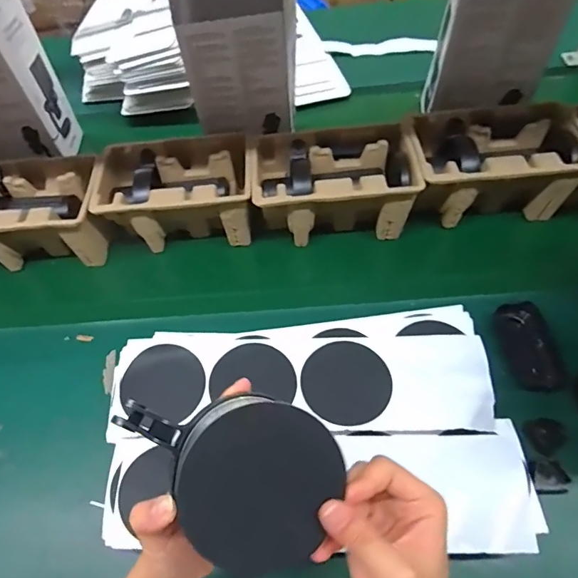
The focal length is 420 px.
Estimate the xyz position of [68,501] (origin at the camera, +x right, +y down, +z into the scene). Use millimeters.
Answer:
(-251, 242, 444)

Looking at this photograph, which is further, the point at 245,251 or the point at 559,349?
the point at 245,251

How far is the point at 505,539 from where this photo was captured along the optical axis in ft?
1.233

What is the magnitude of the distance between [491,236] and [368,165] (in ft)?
0.695

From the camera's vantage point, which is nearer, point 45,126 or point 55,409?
point 55,409

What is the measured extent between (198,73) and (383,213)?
1.124 feet

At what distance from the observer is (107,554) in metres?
0.424

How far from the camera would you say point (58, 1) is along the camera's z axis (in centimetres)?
168.4

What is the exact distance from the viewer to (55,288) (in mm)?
638

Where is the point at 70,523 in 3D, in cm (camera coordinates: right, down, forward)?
(-24.3, 26.1, 43.2)

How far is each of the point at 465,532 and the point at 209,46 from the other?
0.665m

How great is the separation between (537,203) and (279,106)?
0.406 meters

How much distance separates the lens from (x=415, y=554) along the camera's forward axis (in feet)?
0.748

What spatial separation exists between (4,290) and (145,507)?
0.546 meters

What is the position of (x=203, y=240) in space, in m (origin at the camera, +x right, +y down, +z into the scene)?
(-0.137, -0.074, 0.668)

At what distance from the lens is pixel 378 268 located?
0.632 meters

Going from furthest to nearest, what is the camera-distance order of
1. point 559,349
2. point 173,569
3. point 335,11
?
point 335,11 > point 559,349 > point 173,569

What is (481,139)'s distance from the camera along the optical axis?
0.638 metres

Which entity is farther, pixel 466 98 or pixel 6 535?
pixel 466 98

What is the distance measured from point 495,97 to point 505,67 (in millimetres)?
51

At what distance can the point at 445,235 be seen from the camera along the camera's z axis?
0.657 meters

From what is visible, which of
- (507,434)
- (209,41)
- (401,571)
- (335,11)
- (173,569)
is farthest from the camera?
(335,11)

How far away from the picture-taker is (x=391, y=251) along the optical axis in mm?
646
